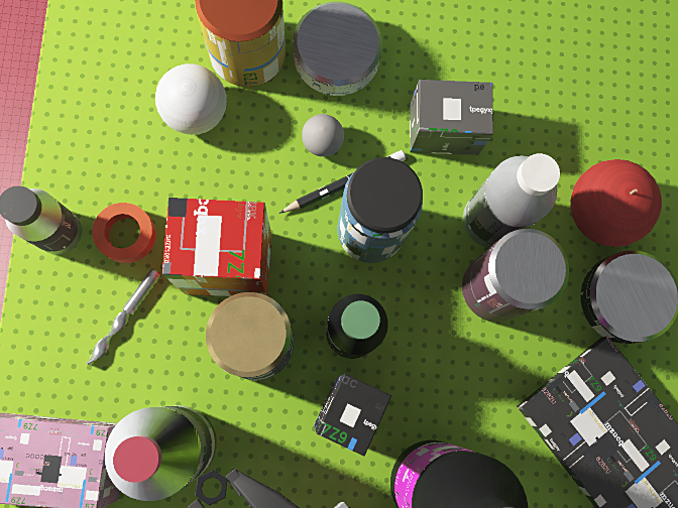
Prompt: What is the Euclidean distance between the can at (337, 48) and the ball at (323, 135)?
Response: 88 mm

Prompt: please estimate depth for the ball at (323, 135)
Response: 745 mm

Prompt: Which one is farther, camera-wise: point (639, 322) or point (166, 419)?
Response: point (639, 322)

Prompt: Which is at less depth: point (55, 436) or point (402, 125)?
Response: point (55, 436)

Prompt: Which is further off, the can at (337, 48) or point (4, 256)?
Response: point (4, 256)

